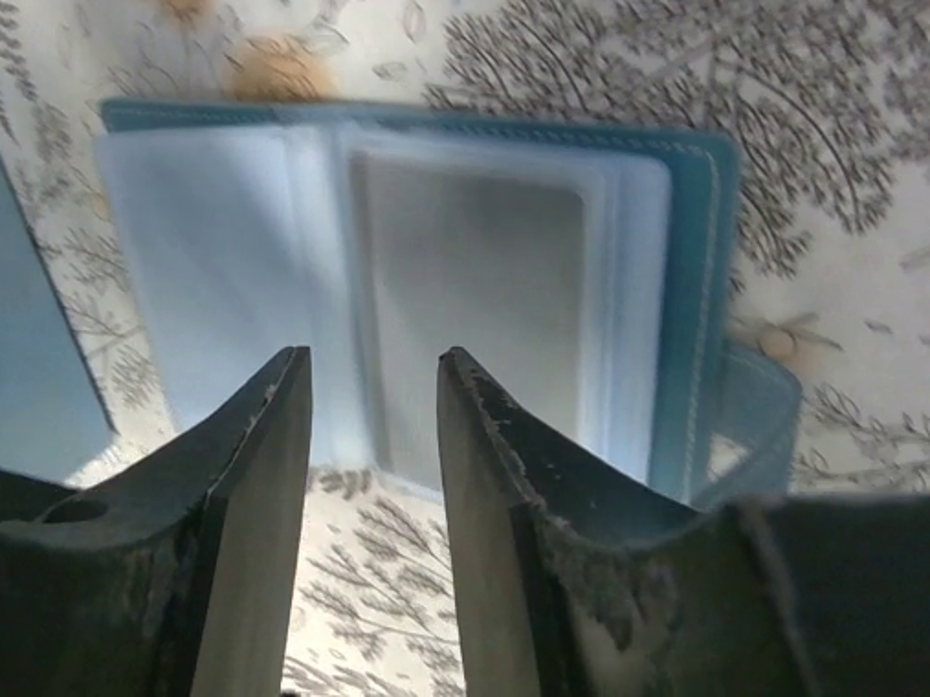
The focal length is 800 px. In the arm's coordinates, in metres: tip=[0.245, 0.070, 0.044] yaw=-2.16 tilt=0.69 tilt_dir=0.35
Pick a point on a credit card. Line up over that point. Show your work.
Credit card: at (470, 285)
Spot straight below the gripper: (454, 292)
Error right in the image ≈ 0.004 m
Error up in the image ≈ 0.003 m
Image right, in the arm's axes = (cos(yaw), sin(yaw)) = (cos(-2.16), sin(-2.16)) = (-0.556, -0.831)
Image up, in the arm's axes = (-sin(yaw), cos(yaw)) = (0.831, -0.556)
Move = error right × image right + error up × image up = 0.004 × (-0.556, -0.831) + 0.003 × (0.831, -0.556) = (0.000, -0.005) m
New position = tip + move = (0.245, 0.070) + (0.000, -0.005) = (0.245, 0.065) m
Distance to move = √(0.000² + (-0.005)²) = 0.005 m
Already lined up (within 0.02 m)? 0.005 < 0.02, so yes
